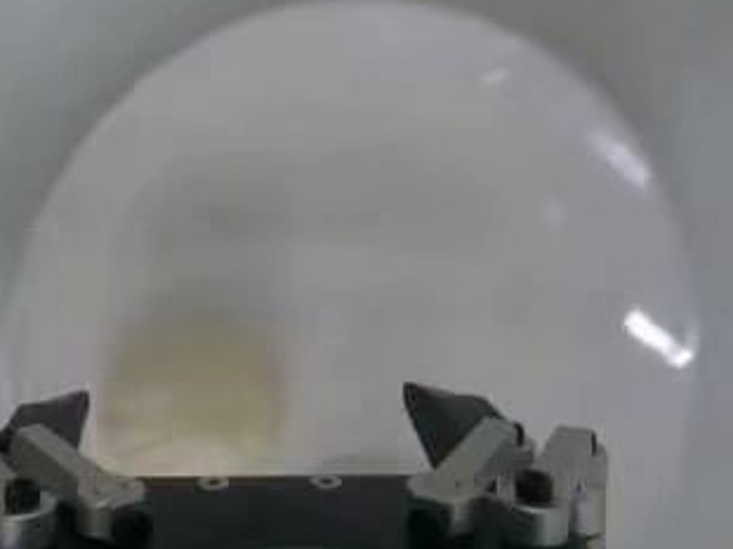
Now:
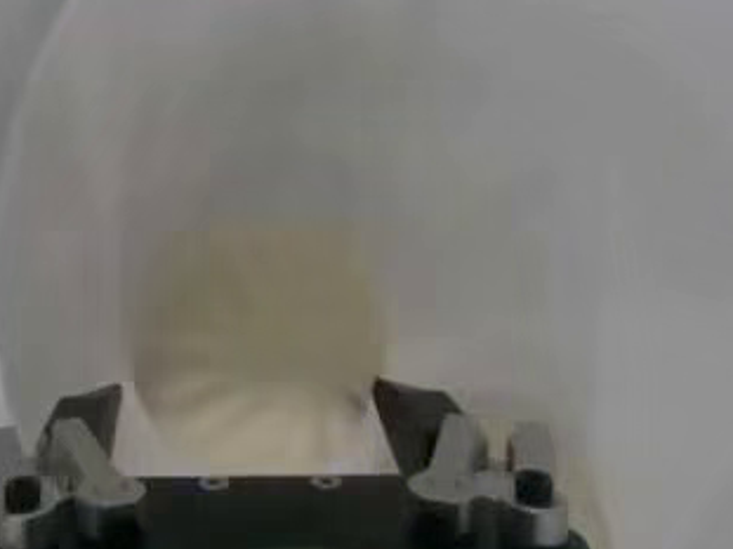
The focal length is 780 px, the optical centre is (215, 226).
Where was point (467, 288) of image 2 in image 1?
[346, 381]
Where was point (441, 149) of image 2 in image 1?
[329, 279]
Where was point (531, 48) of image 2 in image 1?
[397, 210]
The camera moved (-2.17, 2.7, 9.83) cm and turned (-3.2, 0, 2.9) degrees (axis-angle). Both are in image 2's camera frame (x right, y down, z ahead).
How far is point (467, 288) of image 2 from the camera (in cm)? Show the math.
In image 1: (346, 381)
Lens distortion: small
Corrected for the turn = (346, 381) rotated by (3.2, 0, -2.9) degrees = (351, 329)
Disparity in x = 351 - 467 = -116 px
Pixels from centre = 351 - 215 = 136 px
Depth = (focal length * move right - pixels from centre * move ahead) / disparity = (780 * (-2.17) - 136 * 9.83) / (-116) = (-1692.6 - 1336.88) / (-116) = -3029.48 / (-116) = 26.1 cm
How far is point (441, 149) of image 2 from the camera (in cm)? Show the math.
In image 1: (329, 279)
Lens distortion: small
Corrected for the turn = (329, 279) rotated by (3.2, 0, -2.9) degrees = (330, 230)
Disparity in x = 330 - 441 = -111 px
Pixels from centre = 330 - 215 = 115 px
Depth = (focal length * move right - pixels from centre * move ahead) / disparity = (780 * (-2.17) - 115 * 9.83) / (-111) = (-1692.6 - 1130.45) / (-111) = -2823.05 / (-111) = 25.4 cm
